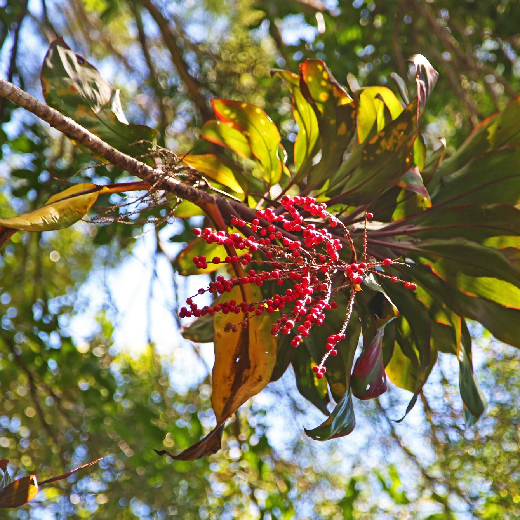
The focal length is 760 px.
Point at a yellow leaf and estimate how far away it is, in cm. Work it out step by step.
Pixel: (240, 355)
Endpoints: (223, 421), (252, 284)
Apparent size = sqrt((252 - 223)^2 + (421 - 284)^2) = 140 px
Physical size: about 19.4 cm
Depth = focal length * physical size / apparent size = 760 * 19.4 / 140 = 105.3 cm
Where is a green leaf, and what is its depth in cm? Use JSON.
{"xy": [518, 326], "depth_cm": 118.9}
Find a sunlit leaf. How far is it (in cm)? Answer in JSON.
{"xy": [494, 233], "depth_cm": 110.7}
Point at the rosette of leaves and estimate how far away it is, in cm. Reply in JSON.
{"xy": [421, 230], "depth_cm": 114.2}
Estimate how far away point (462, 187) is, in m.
1.152
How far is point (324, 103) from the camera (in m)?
1.154
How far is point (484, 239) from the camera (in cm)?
112.3
